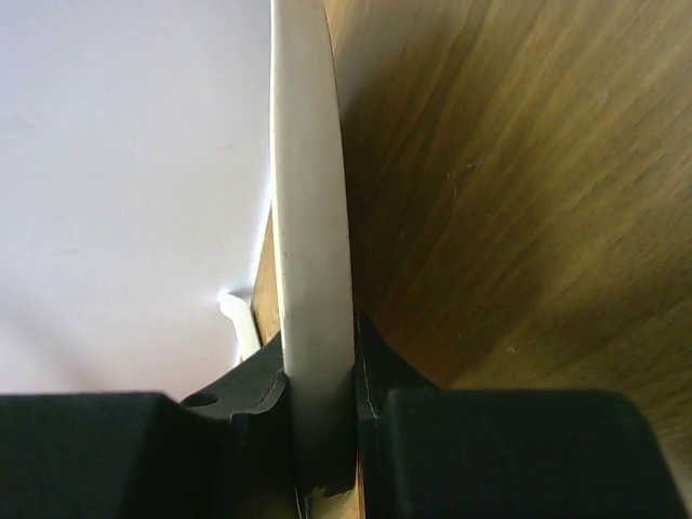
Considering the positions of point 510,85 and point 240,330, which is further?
point 240,330

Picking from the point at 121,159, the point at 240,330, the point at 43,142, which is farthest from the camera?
the point at 240,330

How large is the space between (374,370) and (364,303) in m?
0.139

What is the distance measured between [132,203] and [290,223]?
306mm

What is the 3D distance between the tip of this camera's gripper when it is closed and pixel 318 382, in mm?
61

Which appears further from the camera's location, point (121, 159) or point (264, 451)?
point (121, 159)

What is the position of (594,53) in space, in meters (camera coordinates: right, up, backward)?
(0.058, 0.050, -0.100)

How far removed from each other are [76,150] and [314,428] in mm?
285

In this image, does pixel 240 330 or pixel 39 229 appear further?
pixel 240 330

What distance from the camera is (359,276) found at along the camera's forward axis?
23.0 cm

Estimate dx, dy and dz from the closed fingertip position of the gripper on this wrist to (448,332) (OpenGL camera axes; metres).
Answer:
(0.045, -0.008, -0.017)

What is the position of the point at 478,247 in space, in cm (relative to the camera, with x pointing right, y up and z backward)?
(4.4, 0.5, -14.5)

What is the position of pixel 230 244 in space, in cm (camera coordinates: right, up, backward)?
(-12.0, 1.7, -43.1)

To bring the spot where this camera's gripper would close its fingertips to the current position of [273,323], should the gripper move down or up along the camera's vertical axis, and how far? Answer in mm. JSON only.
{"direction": "down", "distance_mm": 43}

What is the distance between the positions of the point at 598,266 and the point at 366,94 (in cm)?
13.3

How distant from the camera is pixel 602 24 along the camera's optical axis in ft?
0.318

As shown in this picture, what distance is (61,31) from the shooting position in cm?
22.3

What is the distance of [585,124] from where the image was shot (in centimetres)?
10.4

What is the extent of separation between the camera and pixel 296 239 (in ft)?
0.278

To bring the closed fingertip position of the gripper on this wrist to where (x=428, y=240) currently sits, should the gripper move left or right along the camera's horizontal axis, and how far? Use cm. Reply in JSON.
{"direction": "right", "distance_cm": 3.8}

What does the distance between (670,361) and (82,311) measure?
19.55 inches

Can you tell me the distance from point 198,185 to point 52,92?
0.120 m

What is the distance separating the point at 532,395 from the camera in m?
0.034

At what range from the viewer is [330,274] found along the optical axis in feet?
0.285

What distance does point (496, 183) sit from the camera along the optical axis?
133 mm

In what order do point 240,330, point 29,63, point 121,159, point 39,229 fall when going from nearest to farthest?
point 29,63, point 121,159, point 39,229, point 240,330

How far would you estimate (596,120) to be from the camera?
10.2 centimetres
